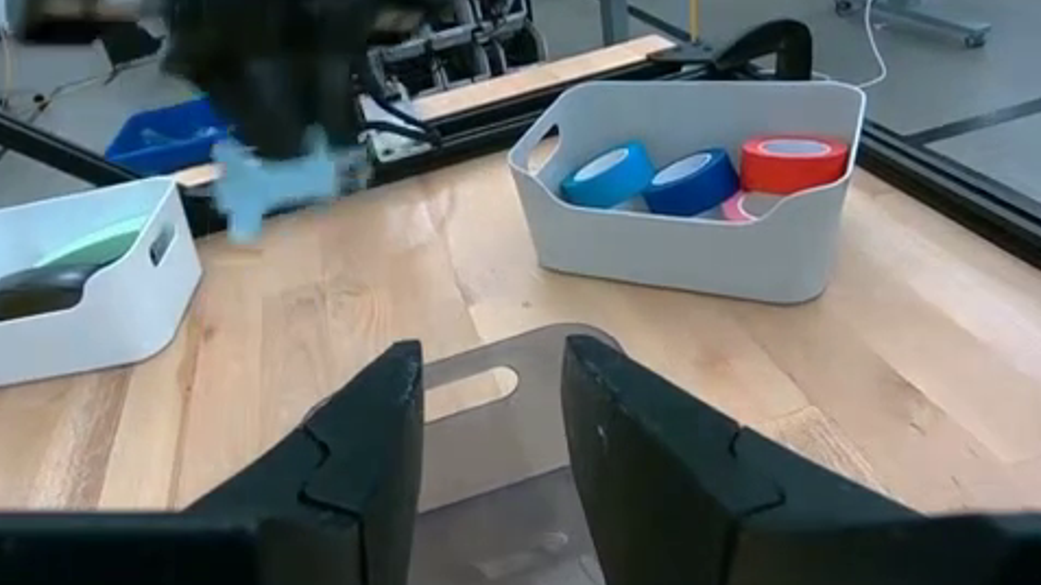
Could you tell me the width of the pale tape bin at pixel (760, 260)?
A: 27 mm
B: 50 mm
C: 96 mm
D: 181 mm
D
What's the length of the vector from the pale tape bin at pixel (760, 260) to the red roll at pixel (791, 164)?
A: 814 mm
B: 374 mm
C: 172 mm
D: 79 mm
D
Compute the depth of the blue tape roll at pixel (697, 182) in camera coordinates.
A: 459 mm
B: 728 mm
A
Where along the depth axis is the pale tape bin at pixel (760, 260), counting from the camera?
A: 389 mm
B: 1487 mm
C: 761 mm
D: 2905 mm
A
